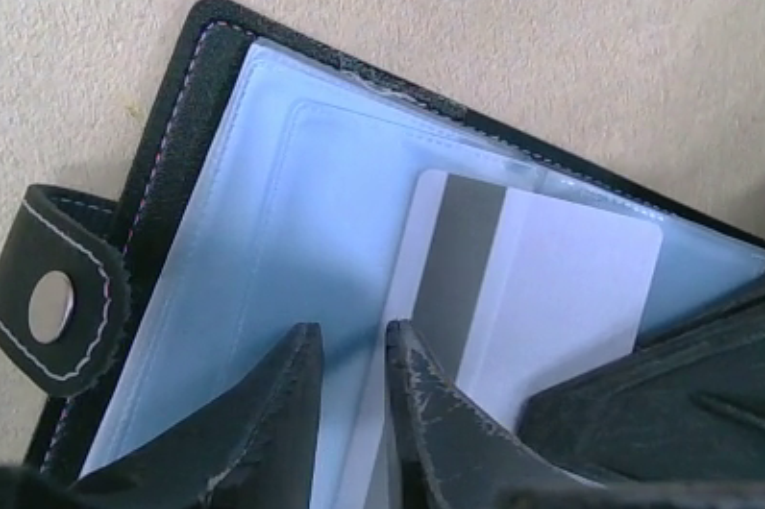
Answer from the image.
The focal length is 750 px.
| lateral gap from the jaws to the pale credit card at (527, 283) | Right 3.7 cm. |
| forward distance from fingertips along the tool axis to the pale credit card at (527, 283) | 1.3 cm. |
